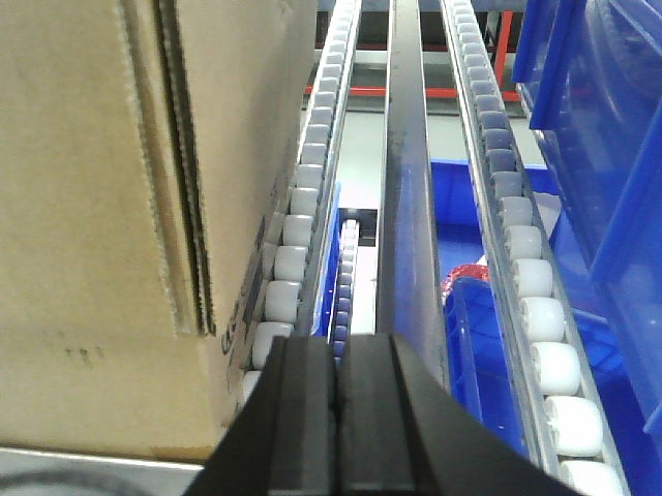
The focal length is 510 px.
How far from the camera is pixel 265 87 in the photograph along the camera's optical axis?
26.5cm

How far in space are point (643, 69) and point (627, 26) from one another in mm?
37

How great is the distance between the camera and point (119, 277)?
16.4cm

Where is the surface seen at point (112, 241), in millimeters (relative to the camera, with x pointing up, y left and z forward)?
(-3, 65, 153)

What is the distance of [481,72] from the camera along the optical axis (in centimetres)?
59.6

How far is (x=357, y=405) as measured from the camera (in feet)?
0.284

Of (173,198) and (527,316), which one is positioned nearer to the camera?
(173,198)

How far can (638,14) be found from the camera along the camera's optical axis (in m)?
0.252

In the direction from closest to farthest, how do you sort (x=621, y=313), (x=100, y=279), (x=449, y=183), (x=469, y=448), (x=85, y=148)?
1. (x=469, y=448)
2. (x=85, y=148)
3. (x=100, y=279)
4. (x=621, y=313)
5. (x=449, y=183)

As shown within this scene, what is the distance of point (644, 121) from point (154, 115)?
0.259 m

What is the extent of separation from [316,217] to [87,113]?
0.298 metres

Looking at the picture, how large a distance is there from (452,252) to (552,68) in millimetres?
652

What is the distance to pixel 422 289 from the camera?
304mm

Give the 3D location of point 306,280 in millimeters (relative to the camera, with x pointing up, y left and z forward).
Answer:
(-36, 18, 375)

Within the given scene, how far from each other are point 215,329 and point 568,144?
13.15 inches

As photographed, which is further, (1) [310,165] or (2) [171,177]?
(1) [310,165]

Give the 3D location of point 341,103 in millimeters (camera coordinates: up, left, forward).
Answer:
(142, -11, 573)

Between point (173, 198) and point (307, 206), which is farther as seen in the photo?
point (307, 206)

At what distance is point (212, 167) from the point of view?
166 millimetres

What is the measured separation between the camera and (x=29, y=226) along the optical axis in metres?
0.151

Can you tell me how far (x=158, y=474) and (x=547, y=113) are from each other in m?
0.417

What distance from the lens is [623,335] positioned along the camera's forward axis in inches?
11.60

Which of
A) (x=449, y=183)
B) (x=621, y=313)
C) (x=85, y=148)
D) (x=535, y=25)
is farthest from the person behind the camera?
(x=449, y=183)
